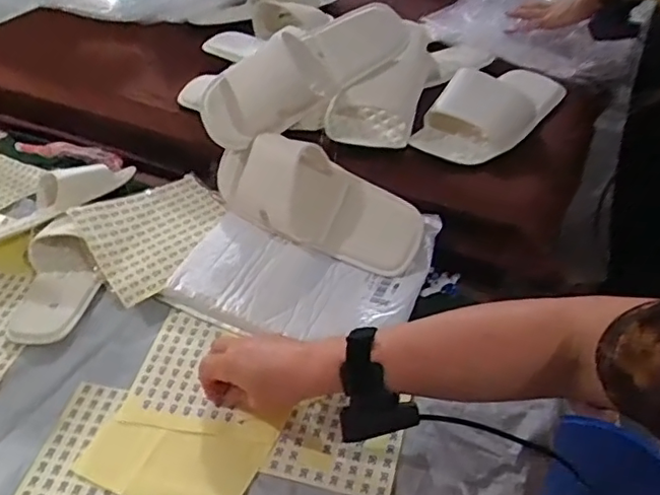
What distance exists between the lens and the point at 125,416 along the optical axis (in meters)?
0.587

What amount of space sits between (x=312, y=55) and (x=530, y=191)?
315 mm

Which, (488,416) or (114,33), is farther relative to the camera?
(114,33)

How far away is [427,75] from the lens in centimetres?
87.2

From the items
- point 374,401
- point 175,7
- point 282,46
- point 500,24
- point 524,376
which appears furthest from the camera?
point 175,7

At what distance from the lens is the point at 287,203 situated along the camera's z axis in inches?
27.97

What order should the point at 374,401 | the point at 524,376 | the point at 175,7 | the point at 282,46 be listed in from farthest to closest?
the point at 175,7
the point at 282,46
the point at 374,401
the point at 524,376

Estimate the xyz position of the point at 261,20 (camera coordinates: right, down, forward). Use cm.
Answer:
(-11.7, -38.8, 102.9)

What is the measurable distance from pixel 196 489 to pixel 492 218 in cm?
40.9

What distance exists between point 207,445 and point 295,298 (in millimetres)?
195

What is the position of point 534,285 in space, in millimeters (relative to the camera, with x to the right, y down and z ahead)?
(230, 43, 679)

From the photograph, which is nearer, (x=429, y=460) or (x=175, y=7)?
(x=429, y=460)

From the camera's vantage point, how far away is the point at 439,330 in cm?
49.2

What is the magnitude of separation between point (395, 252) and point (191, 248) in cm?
24.7

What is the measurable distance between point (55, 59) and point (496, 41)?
732 millimetres

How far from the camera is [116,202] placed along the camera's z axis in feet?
2.493

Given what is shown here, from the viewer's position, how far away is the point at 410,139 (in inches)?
29.48

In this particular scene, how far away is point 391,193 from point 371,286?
110mm

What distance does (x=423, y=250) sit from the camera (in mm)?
677

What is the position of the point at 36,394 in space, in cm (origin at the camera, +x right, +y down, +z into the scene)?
(-29.7, 14.8, 61.0)

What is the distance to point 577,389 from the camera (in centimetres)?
47.6

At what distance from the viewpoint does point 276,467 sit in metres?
0.543

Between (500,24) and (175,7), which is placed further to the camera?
(175,7)
